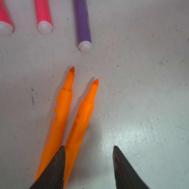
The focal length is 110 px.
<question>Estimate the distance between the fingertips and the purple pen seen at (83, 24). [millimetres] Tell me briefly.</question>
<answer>About 126mm straight-line.</answer>
